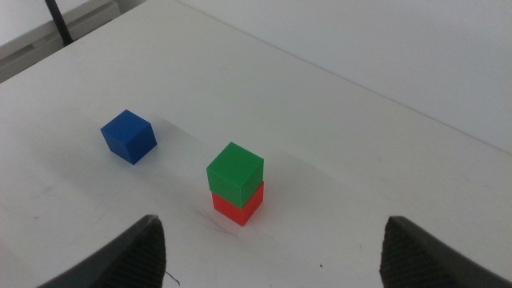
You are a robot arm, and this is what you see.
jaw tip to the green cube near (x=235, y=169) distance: 306 mm
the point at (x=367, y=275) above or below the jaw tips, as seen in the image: below
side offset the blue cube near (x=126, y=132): 190 mm to the left
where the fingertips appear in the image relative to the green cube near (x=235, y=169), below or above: below
